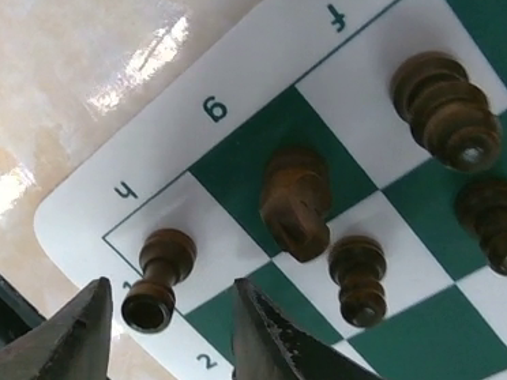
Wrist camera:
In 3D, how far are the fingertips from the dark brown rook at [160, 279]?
6mm
